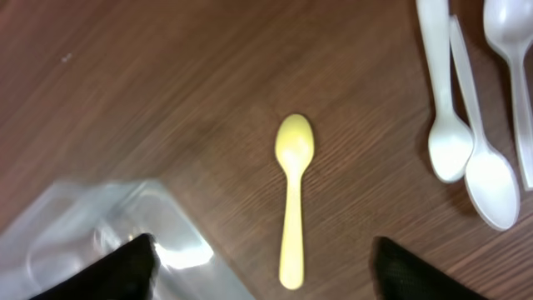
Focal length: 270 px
**Question:** Camera's view: is rightward or leftward the way to push the white spoon seen at x=489, y=175 so it ends up touching the yellow spoon seen at x=295, y=145?
**Answer:** leftward

**Question:** If the yellow spoon seen at x=295, y=145 stays put and the long white handle seen at x=439, y=73 is nudged so they separate, which way is the long white handle seen at x=439, y=73 nudged, right or left, as the camera sees it?
**Answer:** right

**Question:** If objects in the photo were listed from top to bottom, which of the white spoon seen at x=489, y=175 or the long white handle seen at x=439, y=73 would come earlier?
**Answer:** the long white handle

**Question:** If you numbered the thin handle seen at x=519, y=86 and the long white handle seen at x=439, y=73 from left to right, which would get number 1: the long white handle seen at x=439, y=73 or the thin handle seen at x=519, y=86?
**Answer:** the long white handle

